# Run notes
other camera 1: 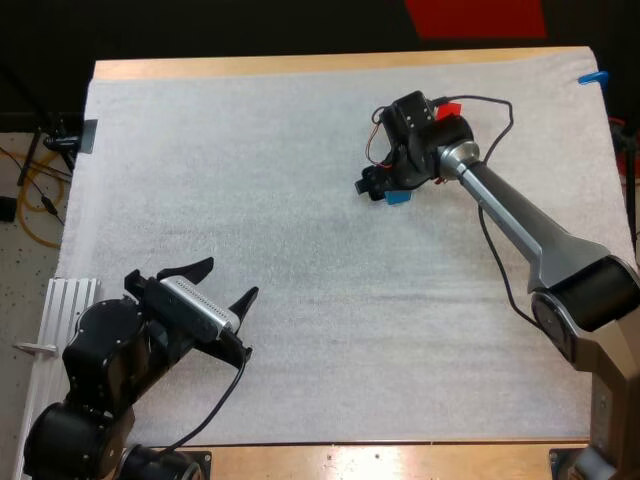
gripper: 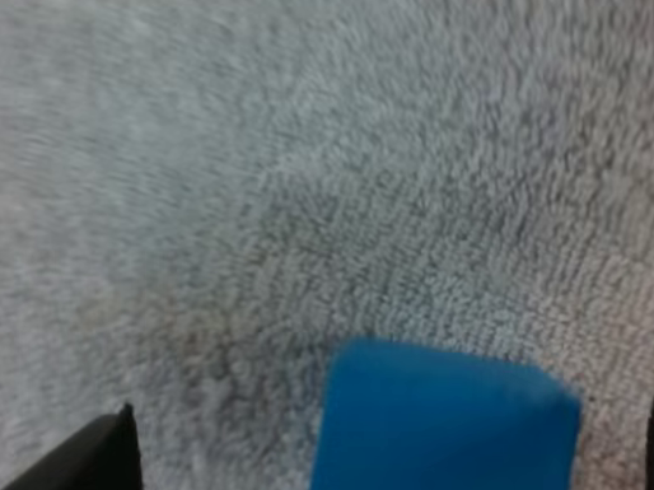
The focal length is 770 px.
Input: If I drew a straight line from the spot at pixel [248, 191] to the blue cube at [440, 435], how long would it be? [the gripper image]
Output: about 2.8 inches
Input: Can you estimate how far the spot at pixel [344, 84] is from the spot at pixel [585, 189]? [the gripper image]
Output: about 2.1 inches
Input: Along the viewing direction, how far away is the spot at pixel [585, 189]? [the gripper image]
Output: about 6.1 inches
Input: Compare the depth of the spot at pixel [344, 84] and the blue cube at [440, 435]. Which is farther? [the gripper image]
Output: the spot at pixel [344, 84]
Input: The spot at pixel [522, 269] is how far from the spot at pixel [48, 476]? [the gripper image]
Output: about 4.1 inches
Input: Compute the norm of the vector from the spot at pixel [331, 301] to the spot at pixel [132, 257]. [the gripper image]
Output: about 1.7 inches
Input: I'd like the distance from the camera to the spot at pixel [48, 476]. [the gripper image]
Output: about 3.2 inches
